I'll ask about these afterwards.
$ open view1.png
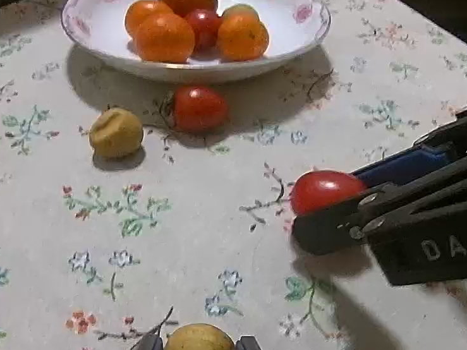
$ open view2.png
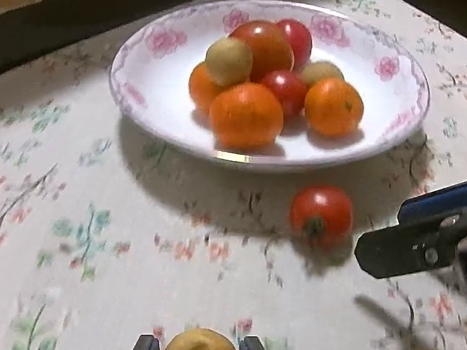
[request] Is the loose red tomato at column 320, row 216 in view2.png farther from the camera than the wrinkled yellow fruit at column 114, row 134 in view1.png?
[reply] No.
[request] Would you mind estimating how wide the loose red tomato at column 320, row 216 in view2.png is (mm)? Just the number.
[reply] 29
